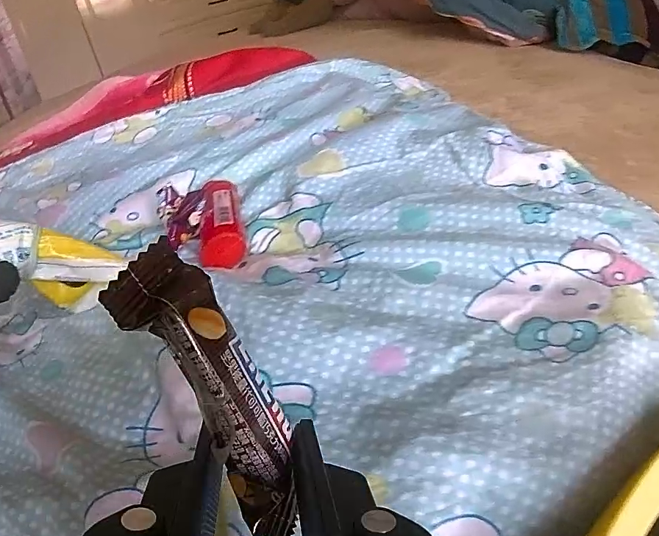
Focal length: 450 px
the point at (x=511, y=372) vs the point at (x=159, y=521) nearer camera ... The point at (x=159, y=521)
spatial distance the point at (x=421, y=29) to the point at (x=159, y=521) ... 126.5 centimeters
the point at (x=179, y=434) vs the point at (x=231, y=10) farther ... The point at (x=231, y=10)
